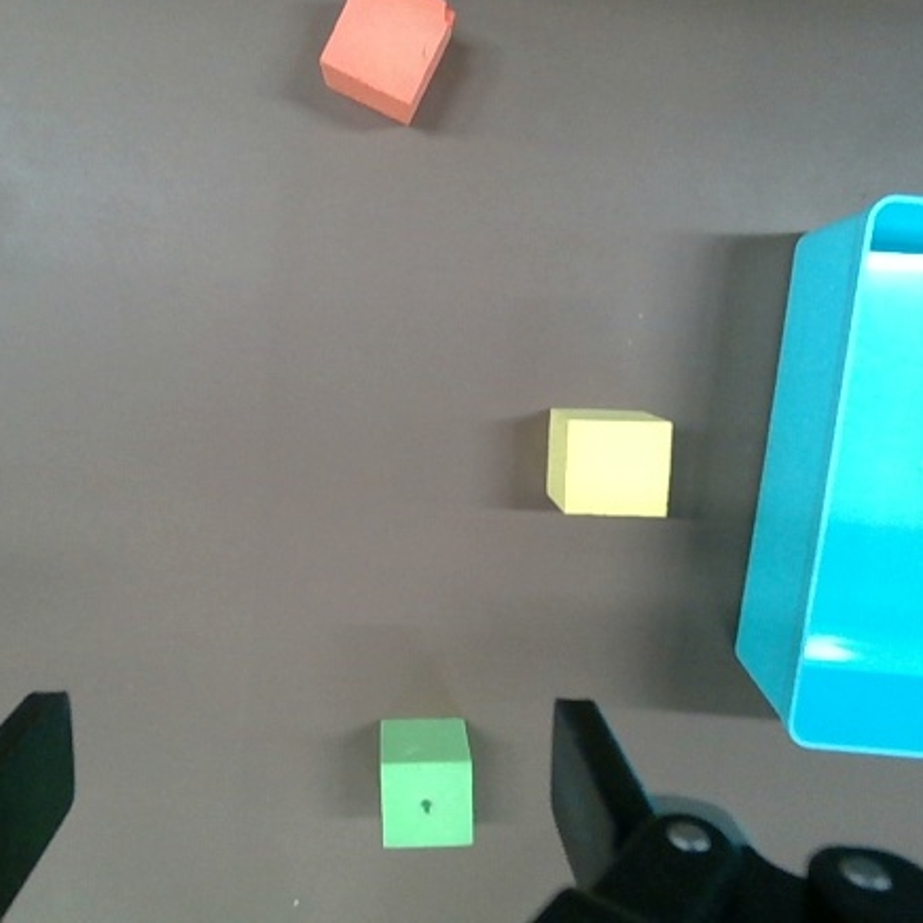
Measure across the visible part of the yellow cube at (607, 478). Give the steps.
Real size ≈ 6.4 cm
Opposite edges: (606, 515), (611, 411)
Size in pixels = √((611 - 606)² + (515 - 411)²) = 104 px
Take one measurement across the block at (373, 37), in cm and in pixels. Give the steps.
Real size ≈ 6.1 cm
Opposite edges: (340, 21), (435, 67)
Size in pixels = √((435 - 340)² + (67 - 21)²) = 106 px
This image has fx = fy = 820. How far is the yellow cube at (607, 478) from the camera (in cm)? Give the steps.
Distance from the camera = focal length × real size / size in pixels = 820 × 6.4 / 104 = 50.5 cm
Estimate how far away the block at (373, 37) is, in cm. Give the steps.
Distance from the camera = focal length × real size / size in pixels = 820 × 6.1 / 106 = 47.2 cm
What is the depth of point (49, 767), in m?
0.141
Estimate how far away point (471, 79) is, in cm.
52.8
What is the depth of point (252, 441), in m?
0.562
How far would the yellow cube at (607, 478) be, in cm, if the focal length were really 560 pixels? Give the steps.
Distance from the camera = focal length × real size / size in pixels = 560 × 6.4 / 104 = 34.5 cm
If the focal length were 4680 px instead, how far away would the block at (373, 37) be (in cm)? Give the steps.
Distance from the camera = focal length × real size / size in pixels = 4680 × 6.1 / 106 = 269.3 cm
